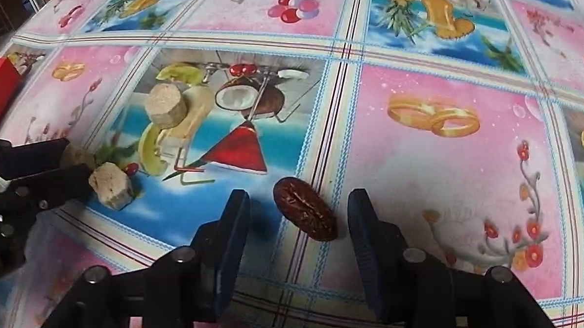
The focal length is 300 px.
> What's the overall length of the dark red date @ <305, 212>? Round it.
0.03 m
